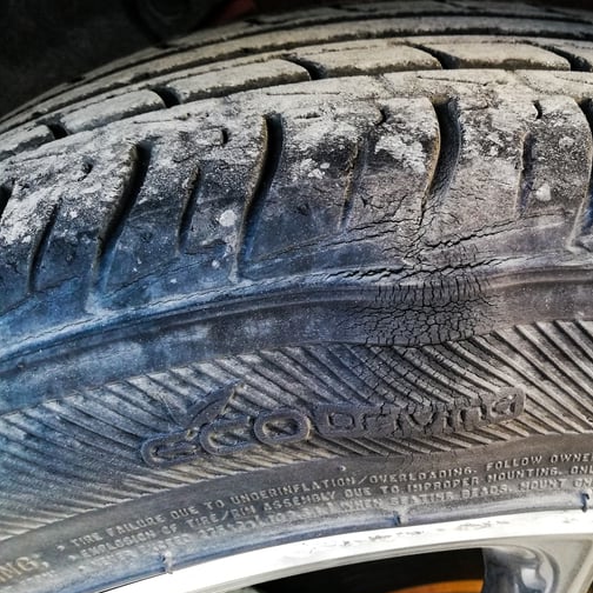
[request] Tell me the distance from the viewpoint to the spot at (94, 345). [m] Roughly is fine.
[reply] Depth: 0.23m.
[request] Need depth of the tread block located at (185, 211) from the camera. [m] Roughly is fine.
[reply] Around 0.24m.
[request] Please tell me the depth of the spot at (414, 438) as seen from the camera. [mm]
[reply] It's roughly 248mm from the lens.
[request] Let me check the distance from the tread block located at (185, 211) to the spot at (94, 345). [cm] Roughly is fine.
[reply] I get 3cm.
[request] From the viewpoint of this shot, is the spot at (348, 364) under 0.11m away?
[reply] Nope.
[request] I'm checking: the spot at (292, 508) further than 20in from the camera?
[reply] Nope.
